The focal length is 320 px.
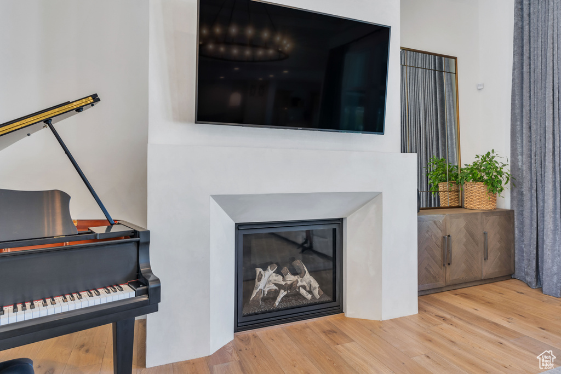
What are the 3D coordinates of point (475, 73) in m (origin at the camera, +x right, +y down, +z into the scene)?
(2.23, -1.30, 3.61)

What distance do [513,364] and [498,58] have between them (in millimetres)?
3075

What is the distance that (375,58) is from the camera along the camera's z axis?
2328 millimetres

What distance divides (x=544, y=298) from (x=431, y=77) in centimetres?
238

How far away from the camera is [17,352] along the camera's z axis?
1885 millimetres

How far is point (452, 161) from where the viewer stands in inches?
140

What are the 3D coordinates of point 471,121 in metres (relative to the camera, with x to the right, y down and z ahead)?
(2.18, -0.75, 3.61)

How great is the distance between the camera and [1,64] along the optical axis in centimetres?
204

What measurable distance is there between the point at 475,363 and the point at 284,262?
1.30 m

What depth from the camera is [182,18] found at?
196 centimetres

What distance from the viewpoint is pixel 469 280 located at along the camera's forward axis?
3020 mm

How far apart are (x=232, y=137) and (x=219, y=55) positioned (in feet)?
1.65

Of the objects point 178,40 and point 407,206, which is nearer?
point 178,40

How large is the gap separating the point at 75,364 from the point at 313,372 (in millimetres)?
1338

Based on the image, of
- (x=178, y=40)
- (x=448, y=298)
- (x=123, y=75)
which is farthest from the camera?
(x=448, y=298)

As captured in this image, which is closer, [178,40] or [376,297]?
[178,40]

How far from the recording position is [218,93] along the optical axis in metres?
1.93

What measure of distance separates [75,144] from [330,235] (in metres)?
1.96

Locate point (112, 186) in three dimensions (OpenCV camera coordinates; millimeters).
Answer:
(-1212, -4, 2283)

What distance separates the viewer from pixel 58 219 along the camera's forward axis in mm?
1409

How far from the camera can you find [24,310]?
1206mm

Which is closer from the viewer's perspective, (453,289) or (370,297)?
(370,297)

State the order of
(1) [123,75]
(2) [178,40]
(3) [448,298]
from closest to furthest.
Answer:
(2) [178,40] < (1) [123,75] < (3) [448,298]
